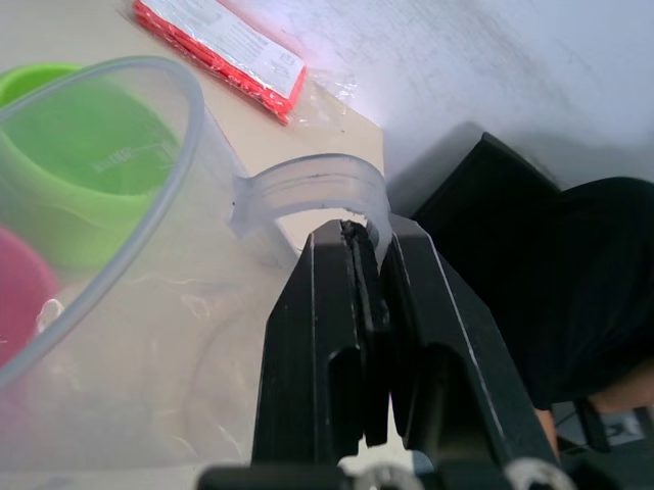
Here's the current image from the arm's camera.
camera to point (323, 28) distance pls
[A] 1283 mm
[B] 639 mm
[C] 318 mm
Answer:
B
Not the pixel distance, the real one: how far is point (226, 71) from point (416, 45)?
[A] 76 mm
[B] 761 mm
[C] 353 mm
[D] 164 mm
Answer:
C
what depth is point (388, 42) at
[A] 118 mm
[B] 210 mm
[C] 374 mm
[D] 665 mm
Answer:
D
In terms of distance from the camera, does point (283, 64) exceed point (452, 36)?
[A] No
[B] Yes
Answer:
A
